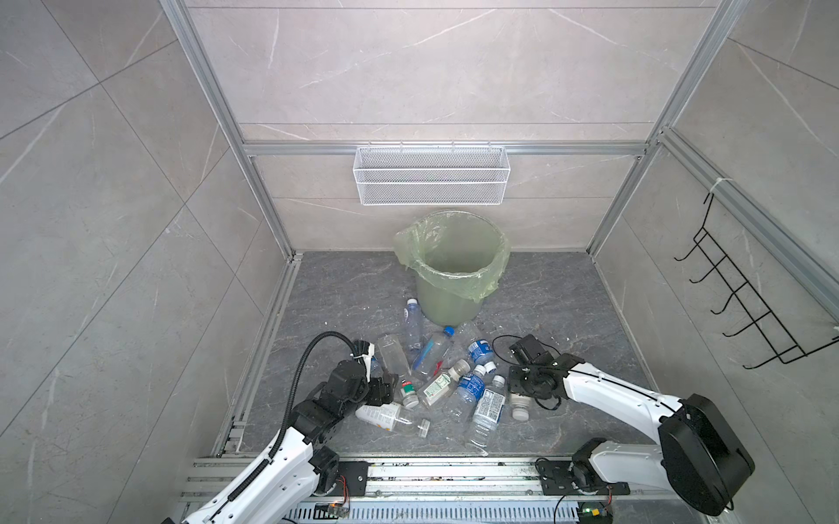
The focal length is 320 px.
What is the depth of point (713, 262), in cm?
75.5
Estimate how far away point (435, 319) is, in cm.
101.0
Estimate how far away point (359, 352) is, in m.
0.711
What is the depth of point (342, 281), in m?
1.147
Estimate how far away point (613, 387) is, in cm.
53.5
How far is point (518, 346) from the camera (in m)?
0.720
